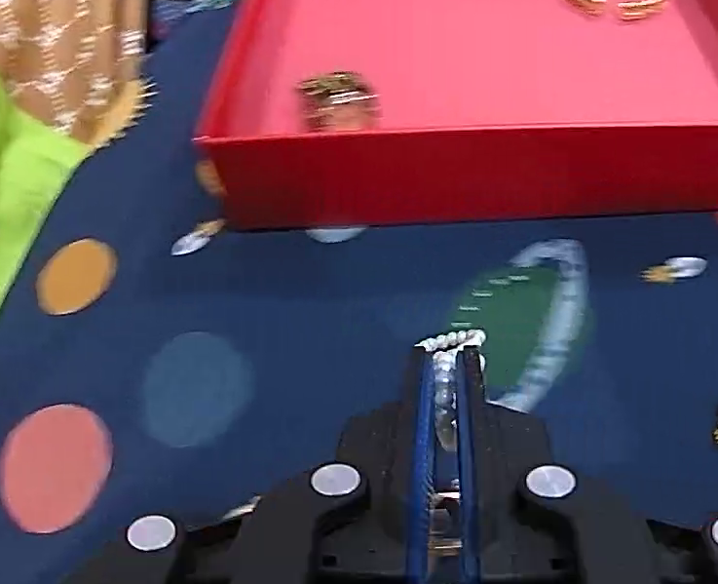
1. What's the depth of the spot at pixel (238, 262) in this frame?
218 millimeters, roughly.
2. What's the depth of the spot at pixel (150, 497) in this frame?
177 millimeters, roughly.
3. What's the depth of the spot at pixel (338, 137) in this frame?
178 millimeters, roughly.
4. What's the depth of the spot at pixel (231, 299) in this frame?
210 millimeters, roughly.
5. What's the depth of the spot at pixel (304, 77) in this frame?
264 millimeters, roughly.
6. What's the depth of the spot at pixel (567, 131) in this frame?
169 millimeters, roughly.
